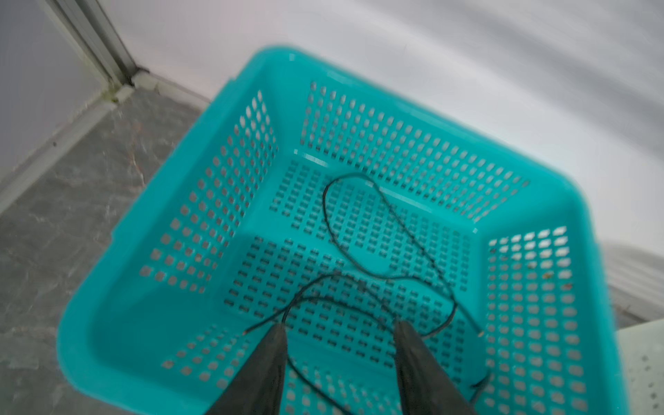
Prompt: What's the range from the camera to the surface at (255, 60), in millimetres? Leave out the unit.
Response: 205

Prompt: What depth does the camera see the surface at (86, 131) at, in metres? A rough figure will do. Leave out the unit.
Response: 0.26

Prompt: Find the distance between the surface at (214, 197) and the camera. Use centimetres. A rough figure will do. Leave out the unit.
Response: 19

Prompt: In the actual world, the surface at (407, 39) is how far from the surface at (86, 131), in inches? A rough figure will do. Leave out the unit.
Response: 14

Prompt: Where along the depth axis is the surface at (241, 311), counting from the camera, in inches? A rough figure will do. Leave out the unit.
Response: 9

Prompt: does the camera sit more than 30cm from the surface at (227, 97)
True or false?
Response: False

